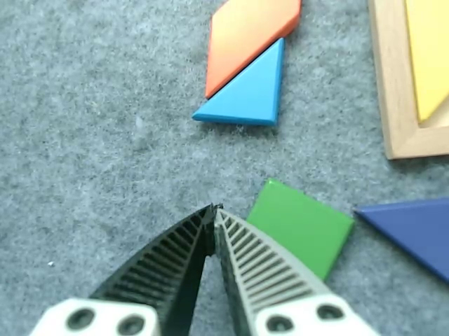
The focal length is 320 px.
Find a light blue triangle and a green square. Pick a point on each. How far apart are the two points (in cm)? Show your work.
Light blue triangle: pixel (249, 95), depth ≈ 12.5 cm
Green square: pixel (302, 227), depth ≈ 11.9 cm
Gap across the image ≈ 5.4 cm
Depth gap = 12.5 - 11.9 = 0.6 cm
Total distance = sqrt(gap across the image^2 + depth gap^2) = sqrt(5.4^2 + 0.6^2) = 5.4 cm
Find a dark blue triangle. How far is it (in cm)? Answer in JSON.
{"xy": [414, 227], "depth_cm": 11.2}
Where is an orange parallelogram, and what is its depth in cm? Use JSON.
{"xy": [249, 35], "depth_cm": 12.6}
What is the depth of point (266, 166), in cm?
13.1
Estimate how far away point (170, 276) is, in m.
0.091
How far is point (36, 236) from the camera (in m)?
0.148
